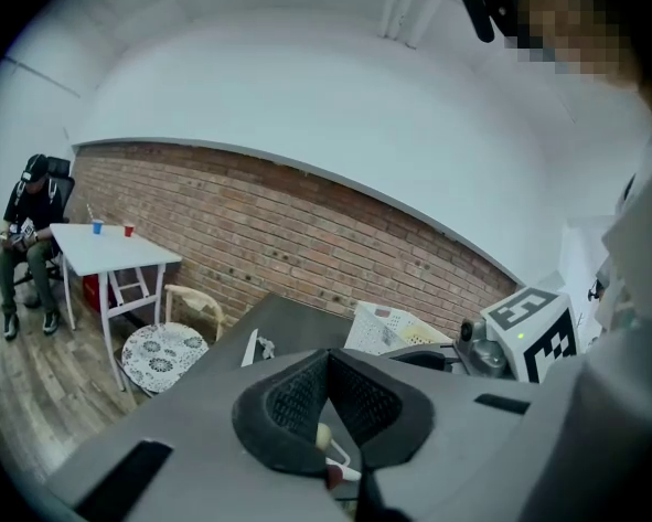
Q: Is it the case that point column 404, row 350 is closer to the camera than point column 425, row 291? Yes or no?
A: yes
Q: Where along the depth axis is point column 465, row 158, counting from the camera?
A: 72.9cm
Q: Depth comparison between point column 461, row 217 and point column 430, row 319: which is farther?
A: point column 430, row 319
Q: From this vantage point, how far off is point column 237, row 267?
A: 87.3cm
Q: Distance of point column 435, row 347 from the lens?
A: 15.3cm
